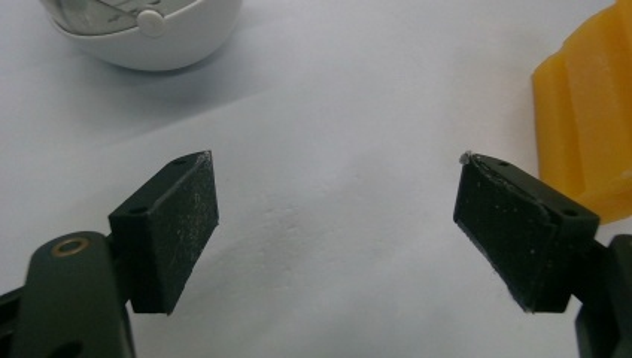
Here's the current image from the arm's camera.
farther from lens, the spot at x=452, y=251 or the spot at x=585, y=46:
The spot at x=585, y=46
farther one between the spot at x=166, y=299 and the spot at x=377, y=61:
The spot at x=377, y=61
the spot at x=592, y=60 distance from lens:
16 cm
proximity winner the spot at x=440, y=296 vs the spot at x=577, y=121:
The spot at x=440, y=296
